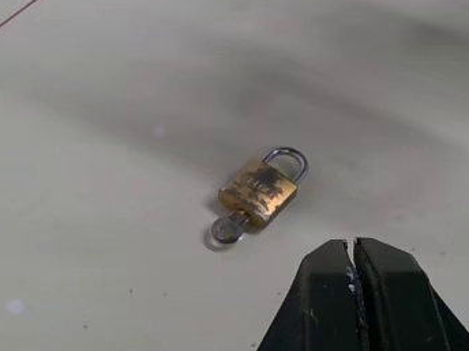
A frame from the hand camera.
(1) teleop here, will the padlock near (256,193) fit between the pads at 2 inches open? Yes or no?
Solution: Yes
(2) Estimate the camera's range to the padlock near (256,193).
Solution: 8.0 inches from the camera.
